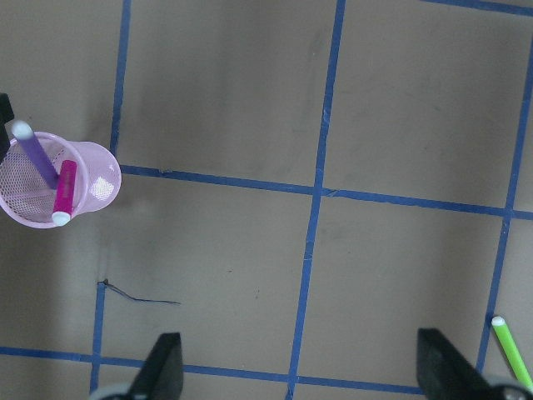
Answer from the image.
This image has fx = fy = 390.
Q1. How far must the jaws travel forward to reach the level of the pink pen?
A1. About 19.6 centimetres along the axis.

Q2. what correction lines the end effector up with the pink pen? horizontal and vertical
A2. 20.1 centimetres left and 2.1 centimetres up should do it.

